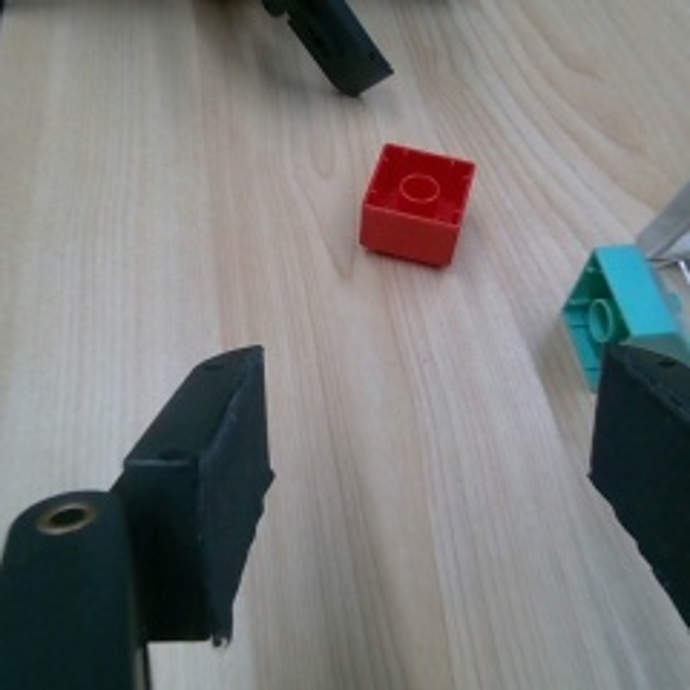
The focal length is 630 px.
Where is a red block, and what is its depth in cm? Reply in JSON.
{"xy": [415, 202], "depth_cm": 19.9}
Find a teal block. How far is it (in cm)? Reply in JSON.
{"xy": [622, 309], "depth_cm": 16.9}
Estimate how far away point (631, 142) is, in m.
0.257
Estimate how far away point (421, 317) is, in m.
0.201
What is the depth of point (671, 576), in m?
0.082
